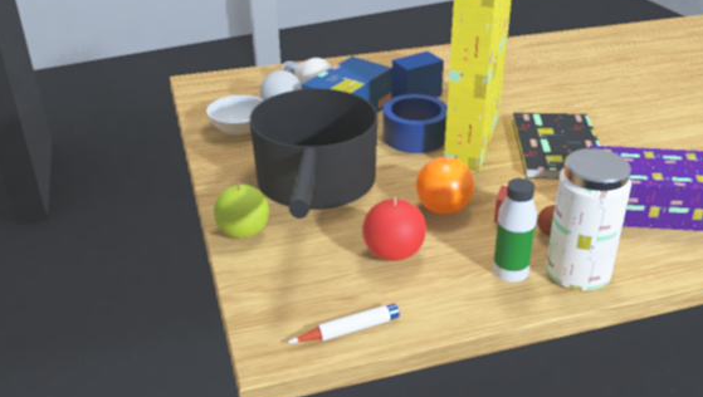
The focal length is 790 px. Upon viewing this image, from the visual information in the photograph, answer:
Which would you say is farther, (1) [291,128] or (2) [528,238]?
(1) [291,128]

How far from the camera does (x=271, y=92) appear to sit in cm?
122.7

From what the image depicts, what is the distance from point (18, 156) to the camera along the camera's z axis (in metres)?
2.506

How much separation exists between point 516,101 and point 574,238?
0.490 meters

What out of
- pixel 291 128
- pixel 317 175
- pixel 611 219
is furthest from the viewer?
pixel 291 128

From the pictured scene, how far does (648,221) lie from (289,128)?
1.666 ft

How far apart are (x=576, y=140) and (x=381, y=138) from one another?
0.951 ft

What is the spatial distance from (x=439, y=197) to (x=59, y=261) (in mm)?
1793

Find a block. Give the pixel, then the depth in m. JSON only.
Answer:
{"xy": [418, 76], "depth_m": 1.269}

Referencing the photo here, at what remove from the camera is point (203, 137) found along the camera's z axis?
3.953 ft

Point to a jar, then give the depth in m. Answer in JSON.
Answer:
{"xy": [587, 219], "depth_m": 0.834}

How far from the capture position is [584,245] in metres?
0.853

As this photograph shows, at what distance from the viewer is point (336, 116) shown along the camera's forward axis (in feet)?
3.742

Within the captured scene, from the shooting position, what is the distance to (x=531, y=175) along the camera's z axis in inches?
43.17

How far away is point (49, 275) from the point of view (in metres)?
2.407

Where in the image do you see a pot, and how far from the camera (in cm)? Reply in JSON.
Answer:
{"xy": [315, 127], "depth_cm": 115.5}

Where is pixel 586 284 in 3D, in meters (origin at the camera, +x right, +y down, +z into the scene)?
(0.266, 0.097, 0.881)

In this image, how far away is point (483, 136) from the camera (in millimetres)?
1095

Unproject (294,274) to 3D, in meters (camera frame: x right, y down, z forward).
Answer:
(-0.066, 0.089, 0.927)

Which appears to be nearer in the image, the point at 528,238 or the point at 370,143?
the point at 528,238
